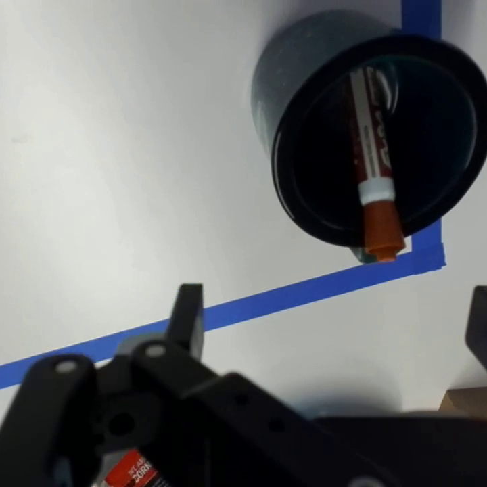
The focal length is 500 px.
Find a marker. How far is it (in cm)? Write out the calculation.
Pixel: (375, 155)
Endpoints: (356, 167), (389, 163)
Apparent size = sqrt((389 - 356)^2 + (167 - 163)^2) = 33 px
True size: about 1.6 cm
Distance = focal length * true size / apparent size = 500 * 1.6 / 33 = 24.2 cm
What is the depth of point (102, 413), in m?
0.111
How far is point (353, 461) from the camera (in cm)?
7.4
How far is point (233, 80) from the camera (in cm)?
29.0
